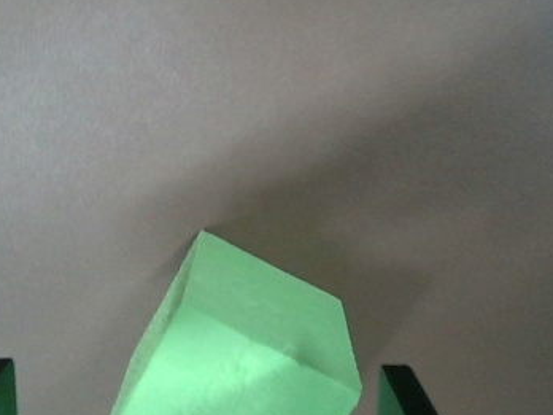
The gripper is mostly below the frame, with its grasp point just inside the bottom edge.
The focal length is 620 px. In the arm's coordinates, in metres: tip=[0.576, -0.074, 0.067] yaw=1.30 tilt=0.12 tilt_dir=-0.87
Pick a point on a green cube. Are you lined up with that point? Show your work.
Green cube: pixel (228, 403)
Spot straight below the gripper: (204, 368)
Error right in the image ≈ 0.007 m
Error up in the image ≈ -0.010 m
Image right, in the arm's axes = (cos(yaw), sin(yaw)) = (cos(1.30), sin(1.30)) = (0.267, 0.964)
Image up, in the arm's axes = (-sin(yaw), cos(yaw)) = (-0.964, 0.267)
Move = error right × image right + error up × image up = 0.007 × (0.267, 0.964) + (-0.010) × (-0.964, 0.267) = (0.012, 0.004) m
Goal = tip + move = (0.576, -0.074) + (0.012, 0.004) = (0.588, -0.070) m
Length of the move = √(0.012² + 0.004²) = 0.013 m
Lined up (within 0.02 m)? 0.013 < 0.02, so yes
